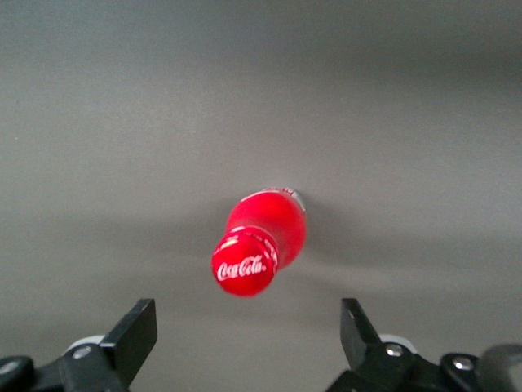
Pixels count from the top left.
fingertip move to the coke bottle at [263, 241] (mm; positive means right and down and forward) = 9, -37, -17
